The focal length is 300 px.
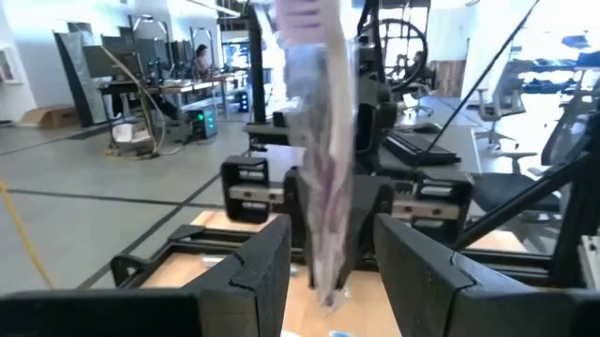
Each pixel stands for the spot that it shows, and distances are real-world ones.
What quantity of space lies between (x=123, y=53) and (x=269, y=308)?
447.3 centimetres

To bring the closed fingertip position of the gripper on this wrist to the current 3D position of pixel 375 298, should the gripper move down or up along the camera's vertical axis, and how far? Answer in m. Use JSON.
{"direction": "down", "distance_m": 0.186}

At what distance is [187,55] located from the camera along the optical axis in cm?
487.9

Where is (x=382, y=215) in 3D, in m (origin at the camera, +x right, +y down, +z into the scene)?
(0.028, 0.015, 0.106)

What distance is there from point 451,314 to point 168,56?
5328 millimetres

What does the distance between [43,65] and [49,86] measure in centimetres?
33.4

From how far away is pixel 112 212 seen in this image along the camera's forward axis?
8.315 feet

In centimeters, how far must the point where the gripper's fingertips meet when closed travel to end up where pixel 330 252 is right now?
3.8

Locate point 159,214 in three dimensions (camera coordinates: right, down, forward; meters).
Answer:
(-1.172, 0.357, 2.485)

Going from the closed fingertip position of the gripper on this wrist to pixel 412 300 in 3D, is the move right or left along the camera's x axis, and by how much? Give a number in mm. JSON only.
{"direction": "right", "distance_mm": 18}

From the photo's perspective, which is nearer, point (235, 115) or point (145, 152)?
point (145, 152)

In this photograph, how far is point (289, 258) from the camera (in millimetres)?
96

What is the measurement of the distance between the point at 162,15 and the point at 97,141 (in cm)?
232.8

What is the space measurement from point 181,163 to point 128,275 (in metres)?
3.345

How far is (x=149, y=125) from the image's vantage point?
4074 mm

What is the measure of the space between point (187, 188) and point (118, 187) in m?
0.726

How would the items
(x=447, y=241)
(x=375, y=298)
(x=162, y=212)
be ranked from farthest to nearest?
(x=162, y=212) > (x=375, y=298) > (x=447, y=241)

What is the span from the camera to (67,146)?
443.3 centimetres

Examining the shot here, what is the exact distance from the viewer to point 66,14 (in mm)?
4893

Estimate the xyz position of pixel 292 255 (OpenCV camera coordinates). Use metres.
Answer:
(-0.019, 0.156, 0.567)

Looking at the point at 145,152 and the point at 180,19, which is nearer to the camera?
the point at 145,152

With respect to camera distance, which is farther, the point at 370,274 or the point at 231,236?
the point at 231,236

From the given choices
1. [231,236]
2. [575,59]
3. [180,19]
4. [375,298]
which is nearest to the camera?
[375,298]

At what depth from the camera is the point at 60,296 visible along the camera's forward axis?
0.036m

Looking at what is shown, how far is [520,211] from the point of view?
0.472m

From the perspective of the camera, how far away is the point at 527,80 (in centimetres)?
377.4

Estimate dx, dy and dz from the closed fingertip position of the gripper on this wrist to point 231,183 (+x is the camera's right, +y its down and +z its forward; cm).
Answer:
(-6.6, -0.9, 12.8)
